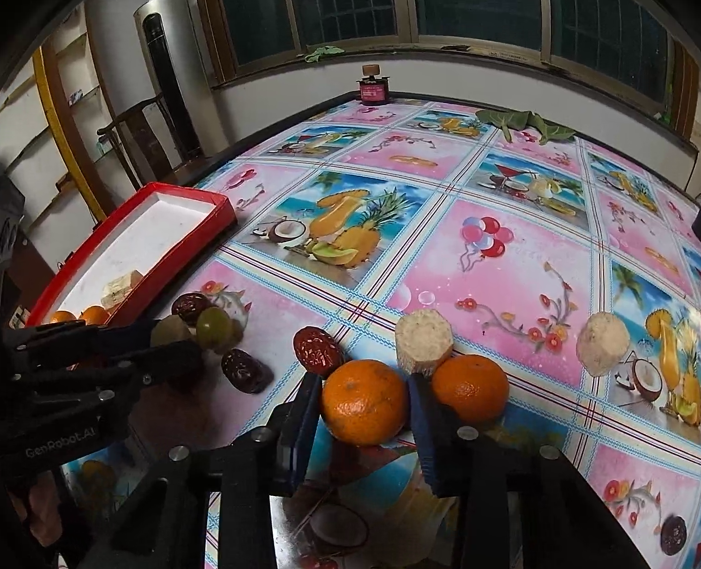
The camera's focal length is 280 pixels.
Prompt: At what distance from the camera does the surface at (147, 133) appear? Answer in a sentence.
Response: The range from the camera to the surface at (147, 133) is 1142 millimeters.

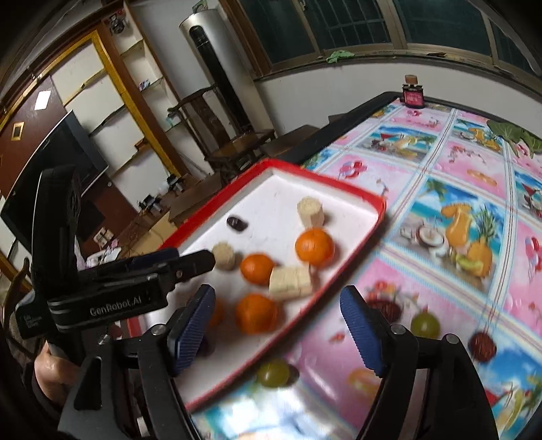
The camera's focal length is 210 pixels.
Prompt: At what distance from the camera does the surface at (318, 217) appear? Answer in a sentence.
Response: The range from the camera to the surface at (318, 217) is 214 millimeters.

